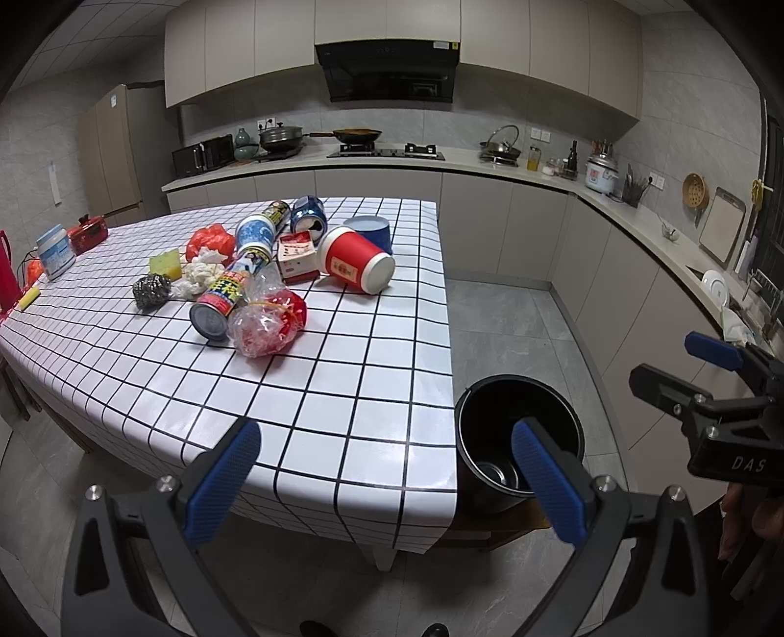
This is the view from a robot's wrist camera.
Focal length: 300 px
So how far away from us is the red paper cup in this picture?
13.1 in.
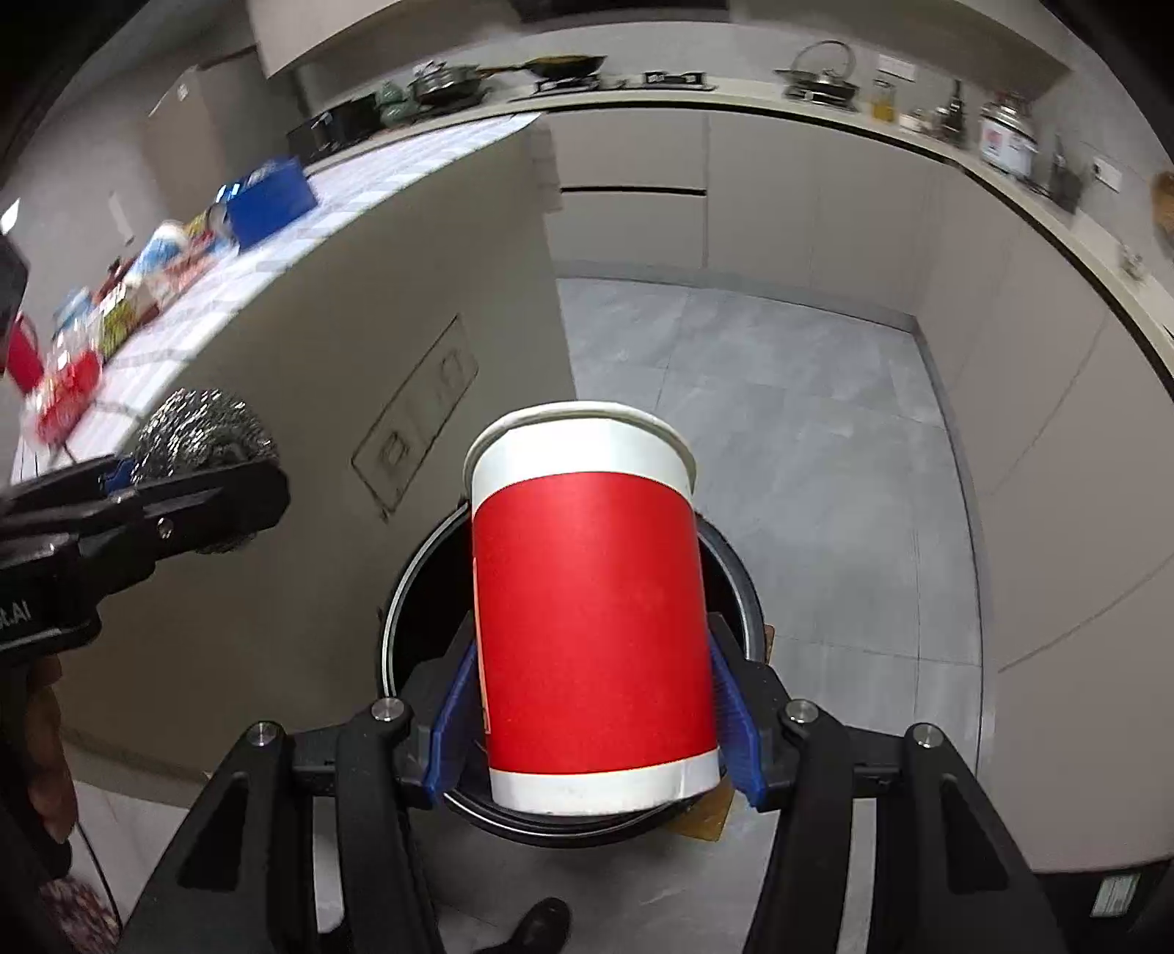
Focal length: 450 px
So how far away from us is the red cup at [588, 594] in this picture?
3.2 in.
